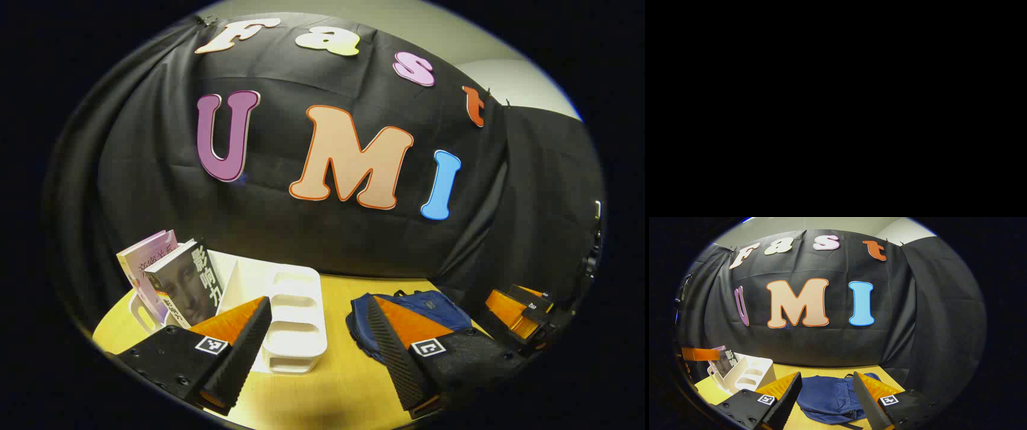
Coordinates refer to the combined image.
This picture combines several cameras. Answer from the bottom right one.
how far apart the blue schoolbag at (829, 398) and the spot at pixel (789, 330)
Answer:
about 447mm
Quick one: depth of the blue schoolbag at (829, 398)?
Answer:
about 278mm
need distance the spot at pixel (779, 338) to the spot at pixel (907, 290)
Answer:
about 958mm
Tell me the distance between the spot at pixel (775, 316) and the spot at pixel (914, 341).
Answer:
about 998mm
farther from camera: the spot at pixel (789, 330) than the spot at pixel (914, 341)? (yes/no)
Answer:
no
